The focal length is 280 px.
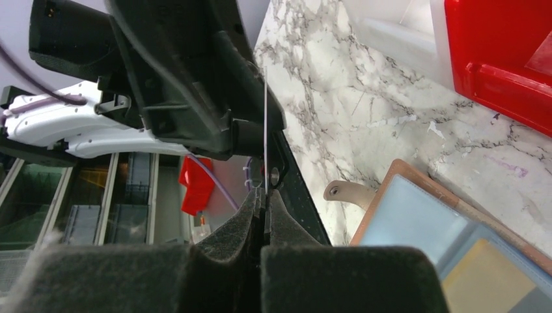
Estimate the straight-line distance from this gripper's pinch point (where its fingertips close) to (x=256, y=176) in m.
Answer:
0.41

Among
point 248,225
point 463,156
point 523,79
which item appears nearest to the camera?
point 248,225

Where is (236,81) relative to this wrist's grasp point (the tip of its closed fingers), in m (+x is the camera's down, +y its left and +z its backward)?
(-0.069, 0.021, -0.034)

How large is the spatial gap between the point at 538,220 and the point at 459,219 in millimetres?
39

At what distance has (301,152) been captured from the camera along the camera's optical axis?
16.28 inches

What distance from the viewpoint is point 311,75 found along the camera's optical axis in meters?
0.41

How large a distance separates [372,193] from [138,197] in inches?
96.62

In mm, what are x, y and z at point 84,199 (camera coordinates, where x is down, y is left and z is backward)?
(325, 1534, -2219)

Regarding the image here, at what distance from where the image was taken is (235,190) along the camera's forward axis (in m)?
0.67

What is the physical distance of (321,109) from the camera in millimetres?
373

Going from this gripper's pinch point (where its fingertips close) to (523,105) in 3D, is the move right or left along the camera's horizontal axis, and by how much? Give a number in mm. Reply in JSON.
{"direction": "right", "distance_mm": 128}

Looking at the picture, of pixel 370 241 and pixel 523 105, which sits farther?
pixel 370 241

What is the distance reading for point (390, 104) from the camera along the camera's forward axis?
267mm

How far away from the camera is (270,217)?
0.10 meters

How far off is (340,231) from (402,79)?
0.17m

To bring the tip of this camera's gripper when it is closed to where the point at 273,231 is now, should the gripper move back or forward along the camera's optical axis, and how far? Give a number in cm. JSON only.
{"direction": "back", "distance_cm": 6.3}

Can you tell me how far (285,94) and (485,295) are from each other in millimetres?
378

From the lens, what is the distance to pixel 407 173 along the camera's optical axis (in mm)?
231

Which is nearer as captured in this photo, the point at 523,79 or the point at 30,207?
the point at 523,79

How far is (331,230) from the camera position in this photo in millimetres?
334

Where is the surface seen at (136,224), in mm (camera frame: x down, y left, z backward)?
(520, 1107, -2200)

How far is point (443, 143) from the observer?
21.7 centimetres

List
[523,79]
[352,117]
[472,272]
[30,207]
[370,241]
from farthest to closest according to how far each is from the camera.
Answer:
[30,207]
[352,117]
[370,241]
[472,272]
[523,79]

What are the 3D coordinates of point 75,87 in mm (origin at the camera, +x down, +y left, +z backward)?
(-89, 255, -353)

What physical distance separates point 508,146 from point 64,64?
33.3 cm

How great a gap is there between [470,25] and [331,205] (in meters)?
0.23

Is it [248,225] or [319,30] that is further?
[319,30]
